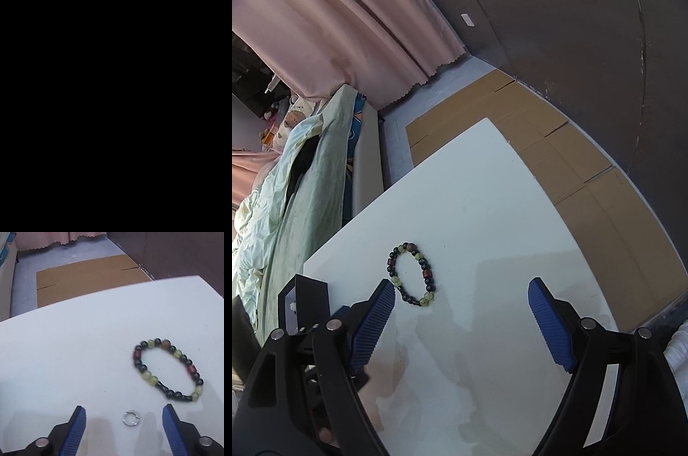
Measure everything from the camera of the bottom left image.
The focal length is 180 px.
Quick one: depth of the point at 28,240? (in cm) Roughly 119.6 centimetres.
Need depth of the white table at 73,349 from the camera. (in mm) Around 176 millimetres.
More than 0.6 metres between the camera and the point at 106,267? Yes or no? yes
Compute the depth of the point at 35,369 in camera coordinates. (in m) The camera is 0.162 metres from the point at 35,369.
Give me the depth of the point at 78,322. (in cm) It's about 19.8 centimetres away.
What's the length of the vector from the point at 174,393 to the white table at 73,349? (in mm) Best guess: 106 millimetres.
